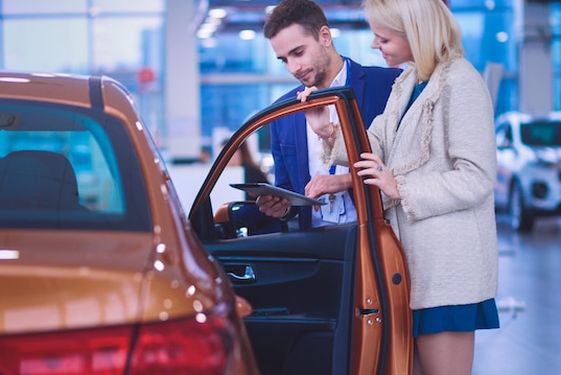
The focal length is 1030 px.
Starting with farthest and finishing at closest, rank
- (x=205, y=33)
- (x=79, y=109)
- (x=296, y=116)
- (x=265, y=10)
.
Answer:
(x=205, y=33)
(x=265, y=10)
(x=296, y=116)
(x=79, y=109)

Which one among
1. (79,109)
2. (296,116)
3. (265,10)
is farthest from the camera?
(265,10)

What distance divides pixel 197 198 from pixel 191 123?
43.3 feet

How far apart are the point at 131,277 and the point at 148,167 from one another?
513 millimetres

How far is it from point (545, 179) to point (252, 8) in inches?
175

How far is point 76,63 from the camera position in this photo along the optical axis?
66.1 ft

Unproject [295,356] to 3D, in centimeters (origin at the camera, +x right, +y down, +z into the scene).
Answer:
(4, 51, 310)

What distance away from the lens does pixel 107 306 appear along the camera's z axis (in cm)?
156

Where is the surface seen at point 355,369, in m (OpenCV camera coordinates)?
(0.21, 0.50, 2.84)

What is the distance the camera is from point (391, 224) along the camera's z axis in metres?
2.98

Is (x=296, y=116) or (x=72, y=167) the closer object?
(x=72, y=167)

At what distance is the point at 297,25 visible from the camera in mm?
3614

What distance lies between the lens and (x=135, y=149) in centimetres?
214

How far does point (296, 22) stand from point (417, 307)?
4.08 ft

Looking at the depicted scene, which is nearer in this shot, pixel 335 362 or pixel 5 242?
pixel 5 242

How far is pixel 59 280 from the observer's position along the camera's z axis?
1568mm

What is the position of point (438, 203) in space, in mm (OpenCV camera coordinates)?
(428, 43, 2790)

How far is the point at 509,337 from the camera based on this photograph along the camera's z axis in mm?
6621

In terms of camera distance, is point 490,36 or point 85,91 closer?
point 85,91

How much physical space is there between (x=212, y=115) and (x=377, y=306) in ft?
60.2

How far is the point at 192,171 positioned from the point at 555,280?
3514 mm

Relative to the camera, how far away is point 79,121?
7.43ft

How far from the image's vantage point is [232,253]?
3378 millimetres
